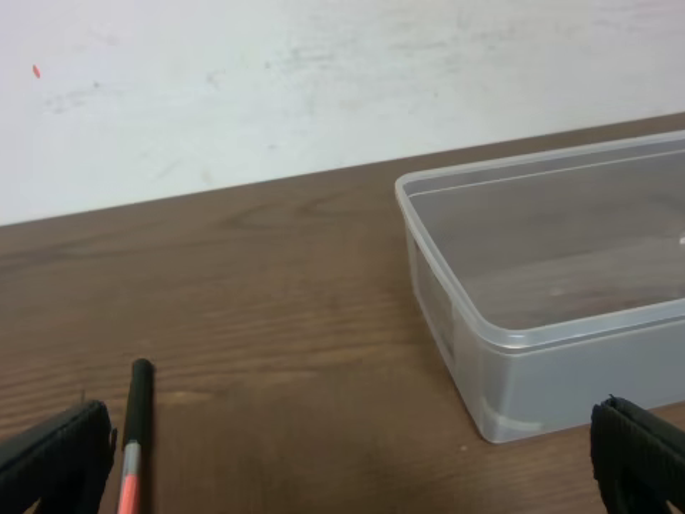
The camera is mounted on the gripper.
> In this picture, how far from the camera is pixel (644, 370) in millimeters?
about 236 millimetres
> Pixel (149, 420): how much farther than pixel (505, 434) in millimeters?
about 51 millimetres
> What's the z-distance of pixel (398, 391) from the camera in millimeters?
about 309 millimetres
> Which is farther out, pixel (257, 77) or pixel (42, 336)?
pixel (257, 77)
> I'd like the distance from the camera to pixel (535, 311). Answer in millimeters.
about 352 millimetres
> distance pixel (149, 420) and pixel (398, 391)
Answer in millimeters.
about 166 millimetres
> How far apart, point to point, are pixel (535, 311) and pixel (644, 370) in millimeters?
about 118 millimetres
